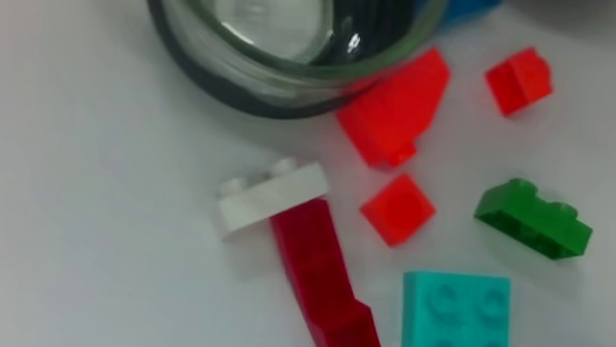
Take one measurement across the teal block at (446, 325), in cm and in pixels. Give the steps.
Actual span ≈ 3.3 cm
Opposite edges: (401, 324), (508, 328)
Span in the image = √((508 − 401)² + (328 − 324)²) = 107 px
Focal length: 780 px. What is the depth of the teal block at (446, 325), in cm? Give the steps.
Distance = focal length × actual span / span in the image = 780 × 3.3 / 107 = 24.1 cm
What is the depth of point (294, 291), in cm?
23.3
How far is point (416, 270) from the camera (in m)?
0.240
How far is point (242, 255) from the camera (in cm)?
23.2
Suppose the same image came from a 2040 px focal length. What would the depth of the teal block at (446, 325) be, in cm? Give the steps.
Distance = focal length × actual span / span in the image = 2040 × 3.3 / 107 = 62.9 cm
